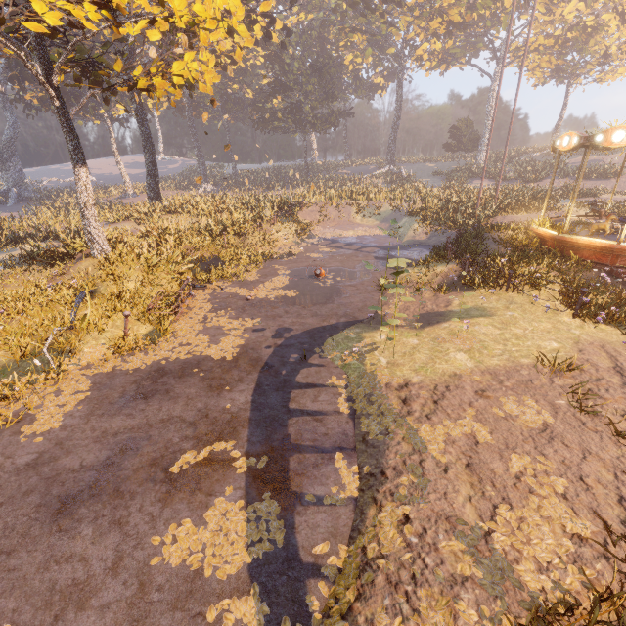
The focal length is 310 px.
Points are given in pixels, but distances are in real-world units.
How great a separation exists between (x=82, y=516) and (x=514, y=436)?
6.86 meters

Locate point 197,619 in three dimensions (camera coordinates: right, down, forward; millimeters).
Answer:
(-1318, 3486, 3559)

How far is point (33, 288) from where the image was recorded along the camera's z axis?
11188mm

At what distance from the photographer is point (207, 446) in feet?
19.0

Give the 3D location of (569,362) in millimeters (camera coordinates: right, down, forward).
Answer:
(5755, 1107, 7016)

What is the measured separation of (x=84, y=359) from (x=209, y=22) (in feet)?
37.9

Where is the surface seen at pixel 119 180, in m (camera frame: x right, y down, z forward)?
(-39.89, -27.36, 64.62)

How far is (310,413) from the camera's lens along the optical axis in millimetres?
6508

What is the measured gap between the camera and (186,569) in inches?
158

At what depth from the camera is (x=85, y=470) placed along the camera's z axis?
540 centimetres

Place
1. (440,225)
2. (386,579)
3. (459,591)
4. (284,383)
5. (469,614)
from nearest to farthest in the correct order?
(469,614) < (459,591) < (386,579) < (284,383) < (440,225)

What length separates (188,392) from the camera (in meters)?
7.23

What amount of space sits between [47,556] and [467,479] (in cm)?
586

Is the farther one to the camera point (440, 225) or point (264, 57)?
point (264, 57)

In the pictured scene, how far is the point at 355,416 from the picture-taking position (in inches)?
251

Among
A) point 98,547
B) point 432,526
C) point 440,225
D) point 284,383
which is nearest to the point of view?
point 432,526

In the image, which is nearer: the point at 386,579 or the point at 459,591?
the point at 459,591

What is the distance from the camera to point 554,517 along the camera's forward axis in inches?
156

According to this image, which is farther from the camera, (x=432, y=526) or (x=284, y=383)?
(x=284, y=383)

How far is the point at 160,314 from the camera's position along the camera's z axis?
1077 cm

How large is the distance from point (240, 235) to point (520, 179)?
103ft

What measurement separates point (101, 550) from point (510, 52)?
62.0 metres

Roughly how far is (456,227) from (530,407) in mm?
17612
